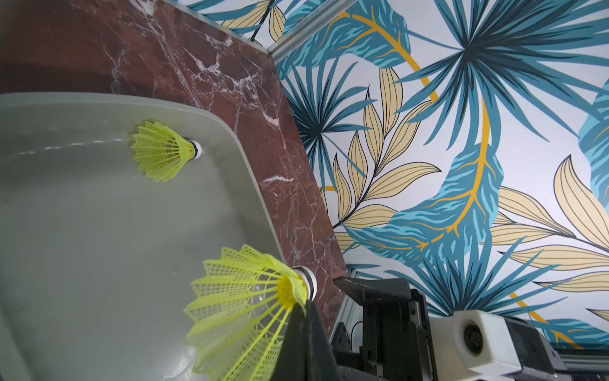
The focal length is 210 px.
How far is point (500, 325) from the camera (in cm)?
15.2
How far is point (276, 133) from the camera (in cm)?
55.7
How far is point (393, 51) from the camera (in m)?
0.563
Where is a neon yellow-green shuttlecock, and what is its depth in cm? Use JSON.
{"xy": [163, 151], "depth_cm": 27.6}
